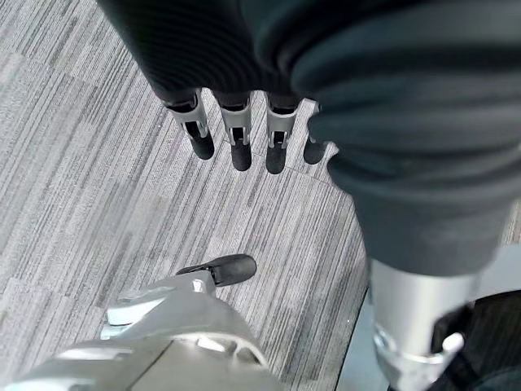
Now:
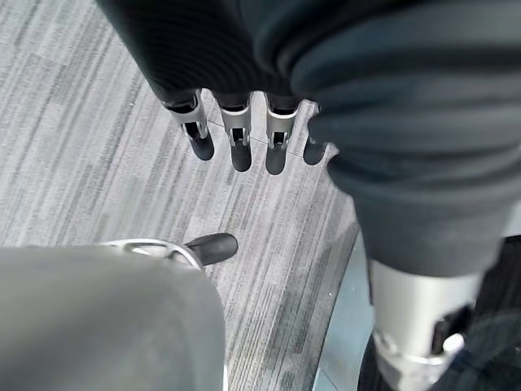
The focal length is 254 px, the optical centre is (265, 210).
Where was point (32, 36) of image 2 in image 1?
[66, 57]
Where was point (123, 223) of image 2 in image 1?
[145, 241]
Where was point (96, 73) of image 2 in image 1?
[127, 95]
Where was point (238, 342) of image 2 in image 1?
hidden
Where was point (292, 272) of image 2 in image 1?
[310, 296]
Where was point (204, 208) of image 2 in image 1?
[225, 229]
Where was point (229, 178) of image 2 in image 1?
[249, 200]
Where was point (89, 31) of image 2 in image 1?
[121, 54]
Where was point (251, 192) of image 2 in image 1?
[270, 214]
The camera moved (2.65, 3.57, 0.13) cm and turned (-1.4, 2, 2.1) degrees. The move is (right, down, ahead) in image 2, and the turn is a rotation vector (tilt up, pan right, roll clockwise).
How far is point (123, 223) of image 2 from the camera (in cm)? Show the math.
In image 1: (145, 241)
Lens distortion: small
Without the rotation = (145, 241) rotated by (1.4, -2, -2.1) degrees = (135, 240)
Parallax in y = 240 - 223 = 17 px
Pixels from centre = 240 - 210 = 30 px
Depth = (focal length · move down - pixels from centre · move ahead) / parallax = (254 · 3.57 - 30 · 0.13) / 17 = (906.78 - 3.9) / 17 = 902.88 / 17 = 53.1 cm
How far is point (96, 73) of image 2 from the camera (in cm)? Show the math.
In image 1: (127, 95)
Lens distortion: small
Without the rotation = (127, 95) rotated by (1.4, -2, -2.1) degrees = (109, 90)
Parallax in y = 90 - 73 = 17 px
Pixels from centre = 90 - 210 = -120 px
Depth = (focal length · move down - pixels from centre · move ahead) / parallax = (254 · 3.57 - (-120) · 0.13) / 17 = (906.78 - (-15.6)) / 17 = 922.38 / 17 = 54.3 cm
